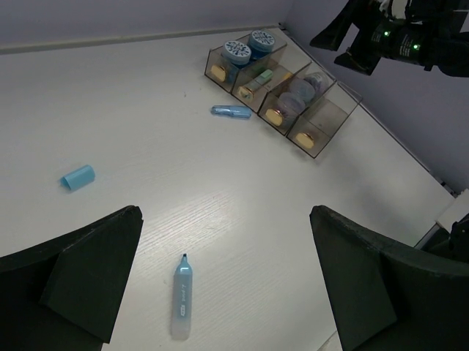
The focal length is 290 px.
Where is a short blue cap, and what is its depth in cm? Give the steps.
Pixel: (78, 178)
Opposite edges: (63, 186), (93, 171)
Span in the image = sqrt((93 - 63)^2 + (186 - 171)^2) = 34 px
Physical span ≈ 4.7 cm
Distance = focal length * physical span / span in the image = 290 * 4.7 / 34 = 40.1 cm
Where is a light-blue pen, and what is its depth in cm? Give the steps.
Pixel: (183, 276)
Opposite edges: (173, 296), (191, 297)
Span in the image = sqrt((191 - 173)^2 + (297 - 296)^2) = 18 px
Physical span ≈ 2.3 cm
Distance = focal length * physical span / span in the image = 290 * 2.3 / 18 = 37.1 cm
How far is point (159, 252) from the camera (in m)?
0.397
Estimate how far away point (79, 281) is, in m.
0.094
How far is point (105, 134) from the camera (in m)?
0.478
